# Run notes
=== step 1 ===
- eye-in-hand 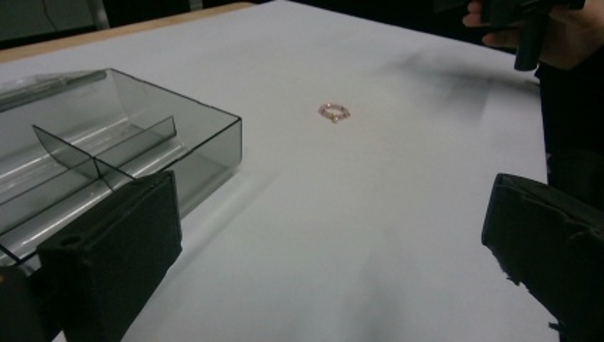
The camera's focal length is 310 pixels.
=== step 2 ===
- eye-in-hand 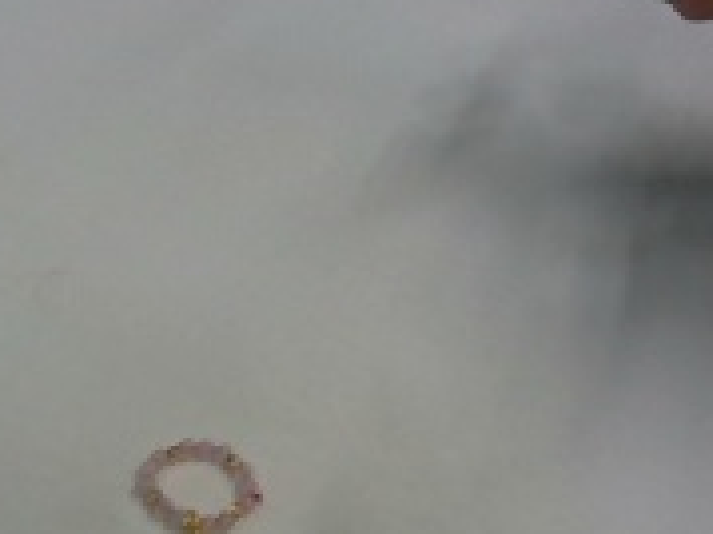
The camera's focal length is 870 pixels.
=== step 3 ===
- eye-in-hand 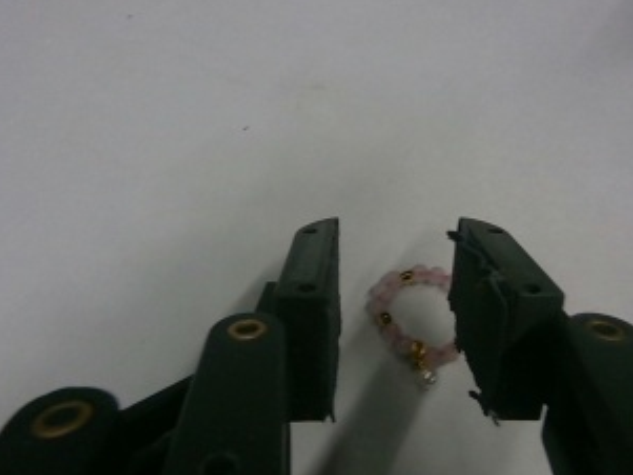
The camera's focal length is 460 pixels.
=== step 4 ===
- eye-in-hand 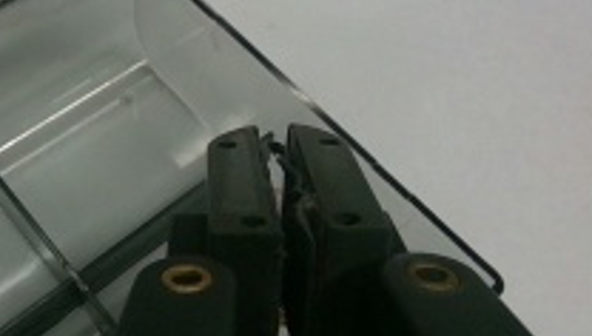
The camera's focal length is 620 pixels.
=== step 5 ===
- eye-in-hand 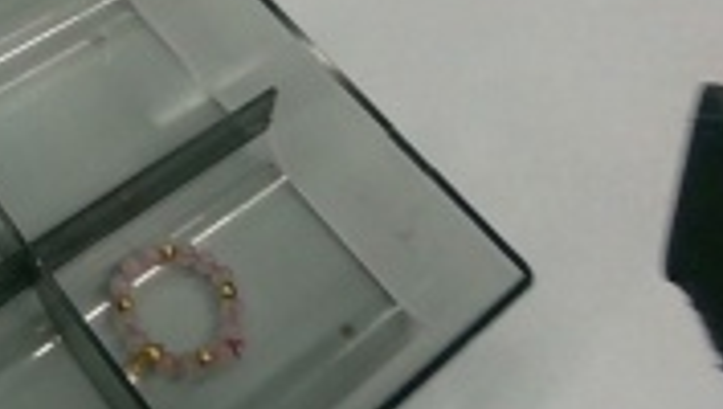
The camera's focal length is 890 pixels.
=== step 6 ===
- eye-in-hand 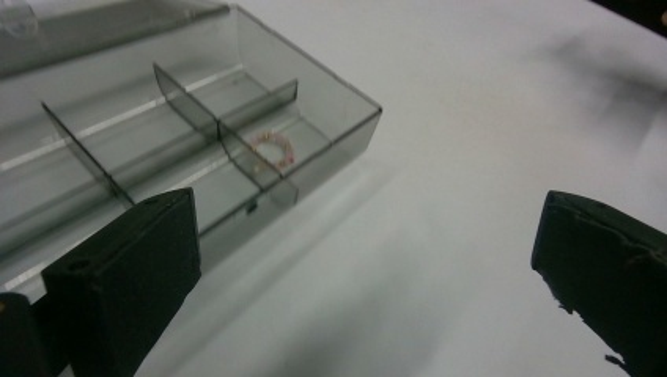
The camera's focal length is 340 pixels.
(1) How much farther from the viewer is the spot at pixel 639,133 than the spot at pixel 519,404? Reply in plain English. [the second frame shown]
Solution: The spot at pixel 639,133 is farther from the camera than the spot at pixel 519,404 by 12.2cm.
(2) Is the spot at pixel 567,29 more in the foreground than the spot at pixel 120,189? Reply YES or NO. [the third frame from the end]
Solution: NO
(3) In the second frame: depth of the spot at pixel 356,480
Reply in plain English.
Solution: The spot at pixel 356,480 is at a depth of 21.8cm.
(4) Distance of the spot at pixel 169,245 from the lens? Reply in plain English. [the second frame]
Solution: The camera is separated from the spot at pixel 169,245 by 26.7cm.
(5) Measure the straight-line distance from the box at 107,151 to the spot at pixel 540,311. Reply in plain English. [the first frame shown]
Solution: distance from the box at 107,151 to the spot at pixel 540,311 is roughly 26.9cm
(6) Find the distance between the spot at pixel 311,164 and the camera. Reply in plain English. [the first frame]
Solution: The image puts the spot at pixel 311,164 at a depth of 23.8cm.
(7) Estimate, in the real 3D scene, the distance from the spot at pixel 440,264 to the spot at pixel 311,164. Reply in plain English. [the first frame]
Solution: The distance of the spot at pixel 440,264 from the spot at pixel 311,164 is about 11.1cm.
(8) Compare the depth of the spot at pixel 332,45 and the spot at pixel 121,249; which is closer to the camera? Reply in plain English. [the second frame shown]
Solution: Of the two, the spot at pixel 332,45 and the spot at pixel 121,249, the one nearest the camera is the spot at pixel 121,249.
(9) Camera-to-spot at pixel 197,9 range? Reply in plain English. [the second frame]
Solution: The estimated depth of the spot at pixel 197,9 from the camera is 38.4cm.
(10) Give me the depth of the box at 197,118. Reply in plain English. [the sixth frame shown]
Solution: Along the camera's viewing axis, the box at 197,118 is 19.9cm out.
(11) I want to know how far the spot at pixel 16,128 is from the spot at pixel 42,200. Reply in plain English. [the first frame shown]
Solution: The straight-line distance between the spot at pixel 16,128 and the spot at pixel 42,200 is 5.4cm.
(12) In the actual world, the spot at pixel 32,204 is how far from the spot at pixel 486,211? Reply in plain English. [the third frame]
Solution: distance from the spot at pixel 32,204 to the spot at pixel 486,211 is roughly 12.9cm
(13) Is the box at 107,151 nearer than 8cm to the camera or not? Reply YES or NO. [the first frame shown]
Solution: NO
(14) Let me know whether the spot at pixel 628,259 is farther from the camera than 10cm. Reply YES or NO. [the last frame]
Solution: NO
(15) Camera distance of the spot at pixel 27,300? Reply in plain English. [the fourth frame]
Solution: The camera's distance to the spot at pixel 27,300 comes out to 15.0cm.
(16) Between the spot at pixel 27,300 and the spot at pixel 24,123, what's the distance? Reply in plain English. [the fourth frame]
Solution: The distance separating the spot at pixel 27,300 and the spot at pixel 24,123 is roughly 5.4cm.
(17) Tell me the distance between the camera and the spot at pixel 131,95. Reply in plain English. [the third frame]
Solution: Relative to the camera, the spot at pixel 131,95 sits at a depth of 15.4cm.
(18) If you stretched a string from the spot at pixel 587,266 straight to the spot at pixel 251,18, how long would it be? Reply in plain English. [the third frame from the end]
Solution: Between the spot at pixel 587,266 and the spot at pixel 251,18, the distance is 12.7cm.
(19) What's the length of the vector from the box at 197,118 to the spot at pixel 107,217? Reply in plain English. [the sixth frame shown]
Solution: A string stretched from the box at 197,118 to the spot at pixel 107,217 would measure 7.1cm.
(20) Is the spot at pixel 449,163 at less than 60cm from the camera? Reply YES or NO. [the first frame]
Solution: YES
